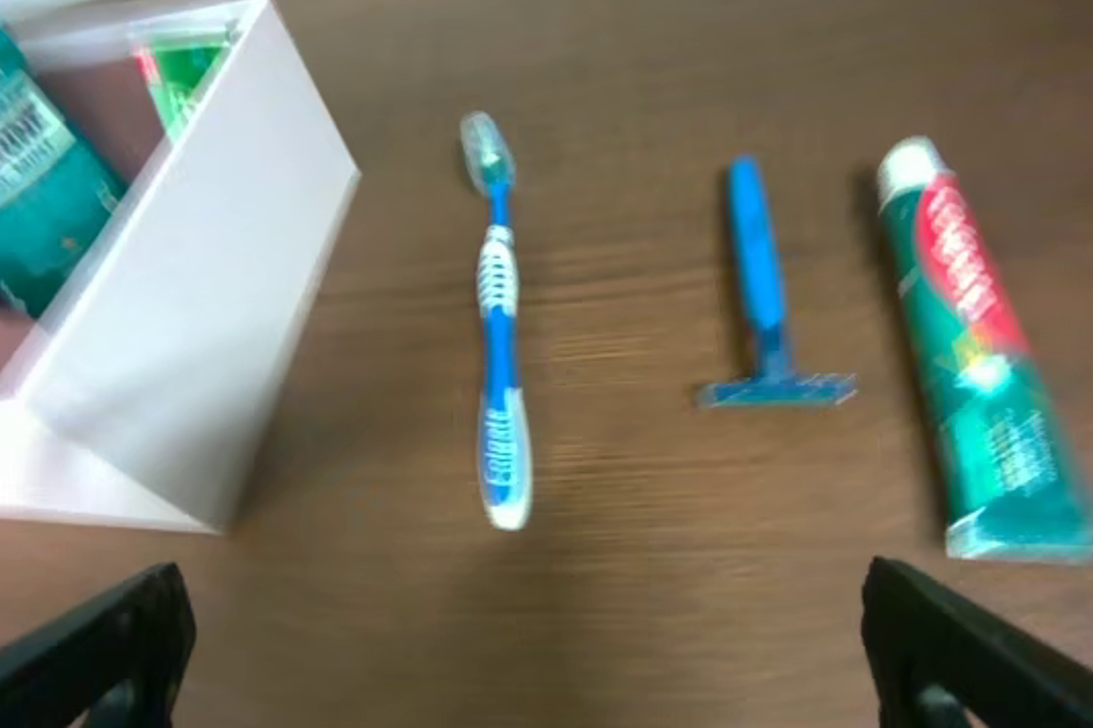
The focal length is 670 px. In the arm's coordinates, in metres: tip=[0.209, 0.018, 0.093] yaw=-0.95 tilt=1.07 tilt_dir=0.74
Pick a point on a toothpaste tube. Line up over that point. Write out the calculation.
Toothpaste tube: pixel (1024, 513)
Going straight down, the gripper lands at: (597, 711)
Gap right in the picture ≈ 0.117 m
Gap up in the picture ≈ 0.042 m
Picture right, in the arm's axes = (cos(yaw), sin(yaw)) = (cos(-0.95), sin(-0.95)) = (0.582, -0.813)
Picture up, in the arm's axes = (-sin(yaw), cos(yaw)) = (0.813, 0.582)
Move = gap right × picture right + gap up × picture up = 0.117 × (0.582, -0.813) + 0.042 × (0.813, 0.582) = (0.102, -0.071) m
New position = tip + move = (0.209, 0.018) + (0.102, -0.071) = (0.311, -0.053) m
Distance to move = √(0.102² + (-0.071)²) = 0.124 m
Lined up before the move (within 0.02 m)? 0.124 ≥ 0.02, so no
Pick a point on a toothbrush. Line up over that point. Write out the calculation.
Toothbrush: pixel (505, 433)
Going straight down, the gripper lands at: (597, 711)
Gap right in the picture ≈ -0.024 m
Gap up in the picture ≈ 0.081 m
Picture right, in the arm's axes = (cos(yaw), sin(yaw)) = (cos(-0.95), sin(-0.95)) = (0.582, -0.813)
Picture up, in the arm's axes = (-sin(yaw), cos(yaw)) = (0.813, 0.582)
Move = gap right × picture right + gap up × picture up = -0.024 × (0.582, -0.813) + 0.081 × (0.813, 0.582) = (0.052, 0.067) m
New position = tip + move = (0.209, 0.018) + (0.052, 0.067) = (0.261, 0.085) m
Distance to move = √(0.052² + 0.067²) = 0.085 m
Lined up before the move (within 0.02 m)? 0.085 ≥ 0.02, so no
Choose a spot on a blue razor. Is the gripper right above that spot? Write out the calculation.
Blue razor: pixel (774, 388)
Going straight down, the gripper lands at: (597, 711)
Gap right in the picture ≈ 0.064 m
Gap up in the picture ≈ 0.087 m
Picture right, in the arm's axes = (cos(yaw), sin(yaw)) = (cos(-0.95), sin(-0.95)) = (0.582, -0.813)
Picture up, in the arm's axes = (-sin(yaw), cos(yaw)) = (0.813, 0.582)
Move = gap right × picture right + gap up × picture up = 0.064 × (0.582, -0.813) + 0.087 × (0.813, 0.582) = (0.108, -0.001) m
New position = tip + move = (0.209, 0.018) + (0.108, -0.001) = (0.317, 0.017) m
Distance to move = √(0.108² + (-0.001)²) = 0.108 m
Lined up (within 0.02 m)? 0.108 ≥ 0.02, so no
